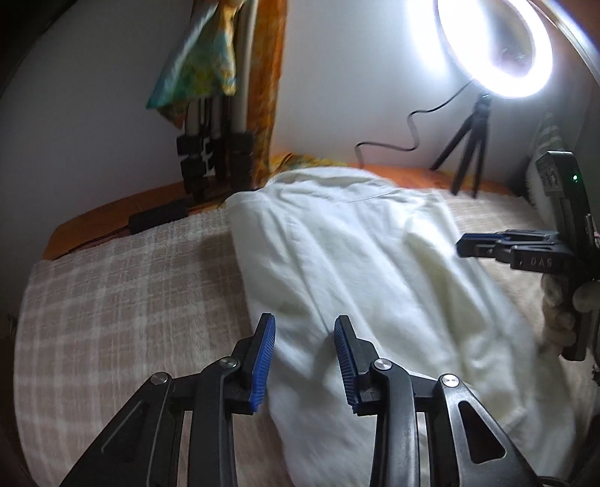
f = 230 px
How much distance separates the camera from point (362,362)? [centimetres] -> 7.8 cm
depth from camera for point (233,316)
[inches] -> 5.7 in
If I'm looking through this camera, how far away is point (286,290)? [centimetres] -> 12.9 cm
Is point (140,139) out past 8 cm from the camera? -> yep
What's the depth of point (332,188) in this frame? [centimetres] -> 23.0 cm
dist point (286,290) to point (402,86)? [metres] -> 0.326 m
